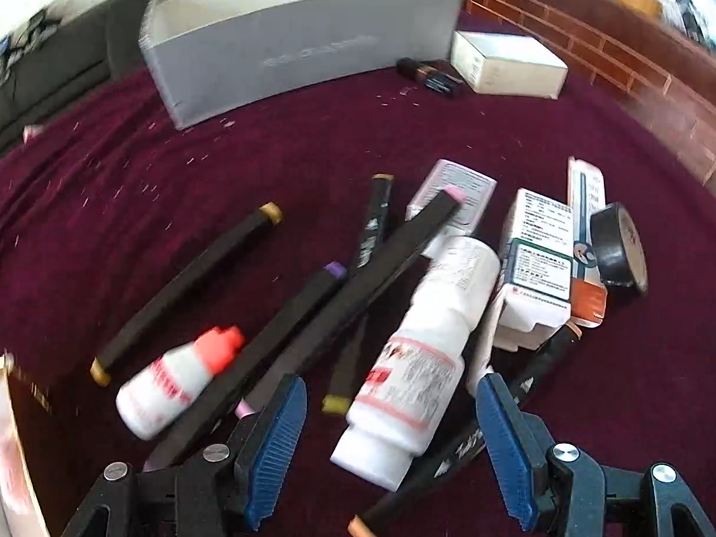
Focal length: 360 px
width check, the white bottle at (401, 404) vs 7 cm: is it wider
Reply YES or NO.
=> NO
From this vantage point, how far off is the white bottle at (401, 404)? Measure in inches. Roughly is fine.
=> 5 in
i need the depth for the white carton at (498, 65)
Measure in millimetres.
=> 277 mm
